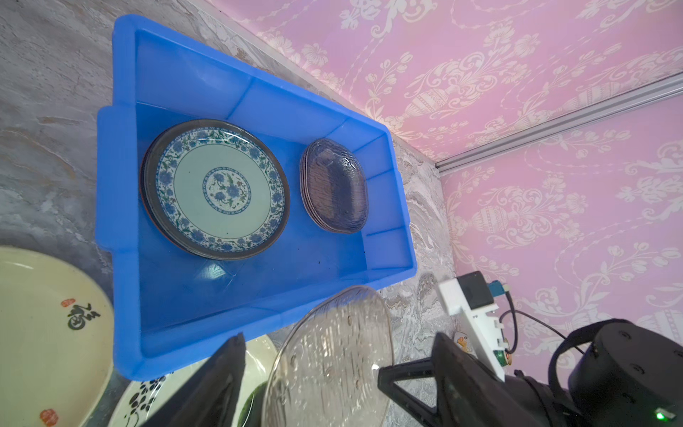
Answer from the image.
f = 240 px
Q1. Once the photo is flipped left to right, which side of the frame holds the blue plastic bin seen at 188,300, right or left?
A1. Right.

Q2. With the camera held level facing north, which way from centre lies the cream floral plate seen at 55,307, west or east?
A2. West.

